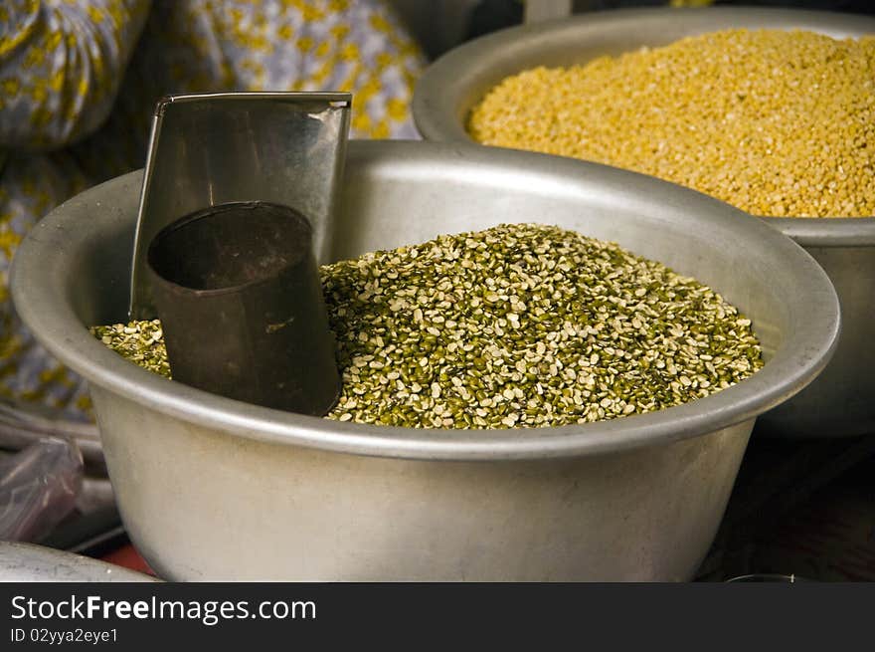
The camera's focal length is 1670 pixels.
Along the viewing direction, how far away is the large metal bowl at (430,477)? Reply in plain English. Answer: About 32.6 in from the camera.
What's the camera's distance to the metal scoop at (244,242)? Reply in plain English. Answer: That's 37.6 in.
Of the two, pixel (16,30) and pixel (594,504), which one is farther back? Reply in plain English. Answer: Pixel (16,30) is the more distant one.
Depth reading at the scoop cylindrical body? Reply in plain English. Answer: 33.8 in or so.
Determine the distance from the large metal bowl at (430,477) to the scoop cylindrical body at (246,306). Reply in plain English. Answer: Best guess: 5.2 in.
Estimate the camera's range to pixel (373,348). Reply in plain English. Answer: 38.1 in.
